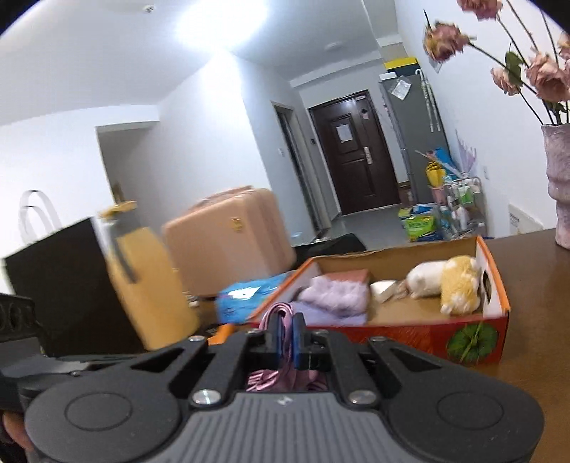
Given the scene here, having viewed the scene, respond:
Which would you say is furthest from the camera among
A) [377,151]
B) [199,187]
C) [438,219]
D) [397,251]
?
[377,151]

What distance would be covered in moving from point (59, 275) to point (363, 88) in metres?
4.755

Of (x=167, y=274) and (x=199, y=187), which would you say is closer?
(x=167, y=274)

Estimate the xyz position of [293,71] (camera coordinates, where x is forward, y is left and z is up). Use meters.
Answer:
(3.553, -0.106, 3.031)

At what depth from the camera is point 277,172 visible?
3007mm

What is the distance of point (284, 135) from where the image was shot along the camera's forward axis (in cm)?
348.8

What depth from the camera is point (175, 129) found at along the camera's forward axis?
9.800 ft

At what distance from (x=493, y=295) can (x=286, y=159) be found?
3.330 metres

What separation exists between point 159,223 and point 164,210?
0.268 metres

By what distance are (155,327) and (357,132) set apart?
178.81 inches

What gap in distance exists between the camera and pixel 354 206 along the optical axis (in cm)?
462.8

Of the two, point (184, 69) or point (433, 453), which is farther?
point (184, 69)

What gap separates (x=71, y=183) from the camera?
6.407ft

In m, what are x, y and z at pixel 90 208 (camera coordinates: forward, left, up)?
(2.171, 2.040, 0.511)

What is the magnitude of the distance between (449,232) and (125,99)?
3908mm

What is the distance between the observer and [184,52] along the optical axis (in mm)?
2045

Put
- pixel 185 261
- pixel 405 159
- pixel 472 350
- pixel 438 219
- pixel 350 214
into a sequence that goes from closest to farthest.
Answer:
pixel 472 350
pixel 185 261
pixel 438 219
pixel 405 159
pixel 350 214

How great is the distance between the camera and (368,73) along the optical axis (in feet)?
11.586

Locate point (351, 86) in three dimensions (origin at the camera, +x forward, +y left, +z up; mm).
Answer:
(3774, -1122, 2938)

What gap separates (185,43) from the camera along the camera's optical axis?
188.2 centimetres

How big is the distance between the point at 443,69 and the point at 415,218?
1518mm

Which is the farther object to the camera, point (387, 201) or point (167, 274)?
point (387, 201)

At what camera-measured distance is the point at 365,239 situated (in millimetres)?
3166
